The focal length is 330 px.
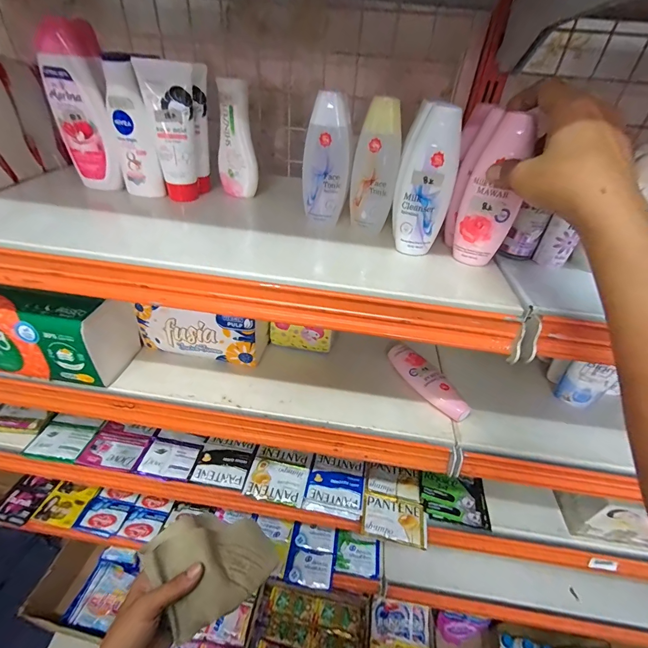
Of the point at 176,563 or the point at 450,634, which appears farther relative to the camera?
the point at 450,634

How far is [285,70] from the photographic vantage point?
617 mm

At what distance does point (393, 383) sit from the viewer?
52.0cm

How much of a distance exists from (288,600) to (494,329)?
1.12 meters

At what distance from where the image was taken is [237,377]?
47.7 centimetres

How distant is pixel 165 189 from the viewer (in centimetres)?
44.7

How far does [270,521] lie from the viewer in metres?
0.79

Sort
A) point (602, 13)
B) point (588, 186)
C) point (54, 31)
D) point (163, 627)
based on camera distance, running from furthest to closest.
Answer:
point (602, 13), point (54, 31), point (163, 627), point (588, 186)

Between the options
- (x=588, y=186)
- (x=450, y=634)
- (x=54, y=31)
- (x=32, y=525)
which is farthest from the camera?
(x=450, y=634)

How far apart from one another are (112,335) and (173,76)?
0.32 metres

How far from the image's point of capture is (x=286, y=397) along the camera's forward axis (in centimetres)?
44.6

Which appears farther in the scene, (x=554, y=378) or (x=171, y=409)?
(x=554, y=378)

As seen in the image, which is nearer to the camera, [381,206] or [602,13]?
[381,206]

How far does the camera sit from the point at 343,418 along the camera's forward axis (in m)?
0.43

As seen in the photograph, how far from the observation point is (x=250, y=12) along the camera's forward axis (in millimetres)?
553

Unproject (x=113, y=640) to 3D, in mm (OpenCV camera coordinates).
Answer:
(-194, 292, 309)

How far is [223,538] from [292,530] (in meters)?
0.41

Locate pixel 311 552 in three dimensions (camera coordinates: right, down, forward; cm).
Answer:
(-2.7, 50.1, 73.3)

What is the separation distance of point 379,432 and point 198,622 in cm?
26.7

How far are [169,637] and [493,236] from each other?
511mm

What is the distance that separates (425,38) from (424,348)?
0.46 meters

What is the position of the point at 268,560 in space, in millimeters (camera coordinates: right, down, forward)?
(-65, 276, 391)

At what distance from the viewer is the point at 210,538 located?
377 mm
